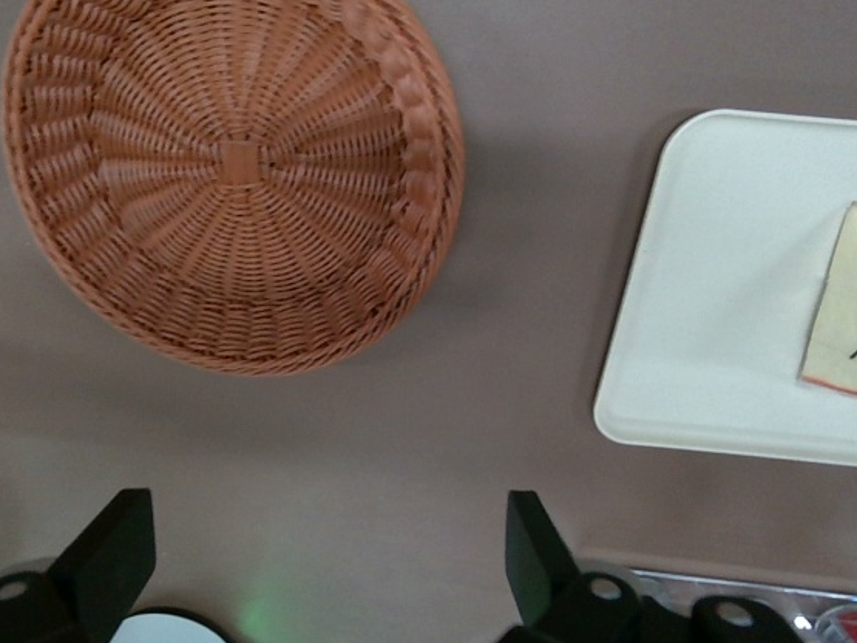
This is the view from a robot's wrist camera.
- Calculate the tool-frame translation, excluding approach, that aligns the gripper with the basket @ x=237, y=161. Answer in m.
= left by 0.085, up by 0.109
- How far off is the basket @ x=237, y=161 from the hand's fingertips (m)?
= 0.305
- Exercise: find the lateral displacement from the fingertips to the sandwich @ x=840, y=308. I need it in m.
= right by 0.351
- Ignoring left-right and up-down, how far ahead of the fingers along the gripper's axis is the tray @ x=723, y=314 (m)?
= 0.289
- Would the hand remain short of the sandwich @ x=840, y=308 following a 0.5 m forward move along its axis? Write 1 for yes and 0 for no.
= 0
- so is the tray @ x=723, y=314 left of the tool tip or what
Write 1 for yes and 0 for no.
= 0
